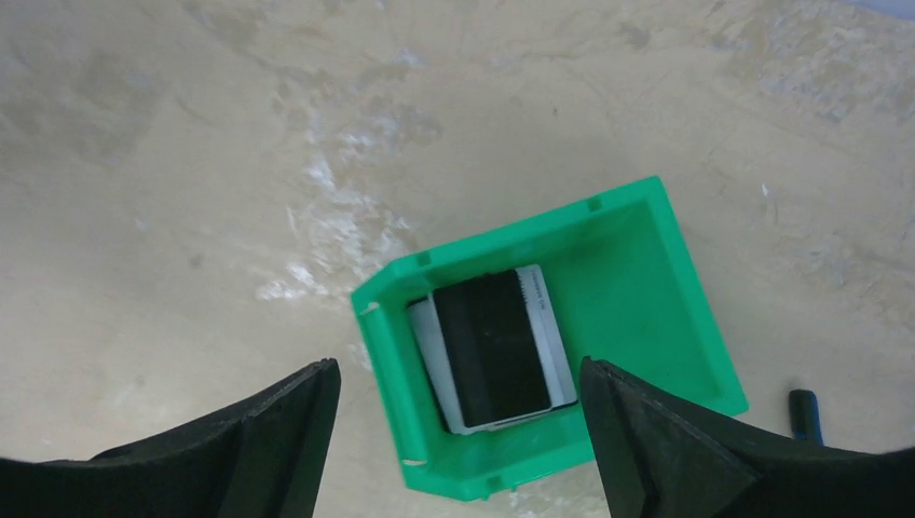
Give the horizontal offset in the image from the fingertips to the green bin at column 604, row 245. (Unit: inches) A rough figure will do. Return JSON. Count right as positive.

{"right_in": 4}

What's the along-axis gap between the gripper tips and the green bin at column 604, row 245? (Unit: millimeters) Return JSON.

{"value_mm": 143}

